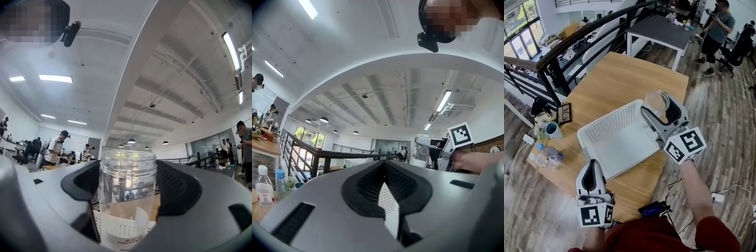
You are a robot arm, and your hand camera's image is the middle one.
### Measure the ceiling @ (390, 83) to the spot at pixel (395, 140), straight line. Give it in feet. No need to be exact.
15 feet

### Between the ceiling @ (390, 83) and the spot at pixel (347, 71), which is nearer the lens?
the spot at pixel (347, 71)

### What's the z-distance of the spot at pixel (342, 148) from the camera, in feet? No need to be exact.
23 feet

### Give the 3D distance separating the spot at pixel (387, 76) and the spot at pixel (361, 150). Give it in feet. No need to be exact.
19 feet

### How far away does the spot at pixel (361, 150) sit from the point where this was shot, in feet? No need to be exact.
21 feet

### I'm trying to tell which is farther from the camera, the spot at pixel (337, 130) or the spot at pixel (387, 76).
the spot at pixel (337, 130)

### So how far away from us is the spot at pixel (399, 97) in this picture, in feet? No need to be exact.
11 feet

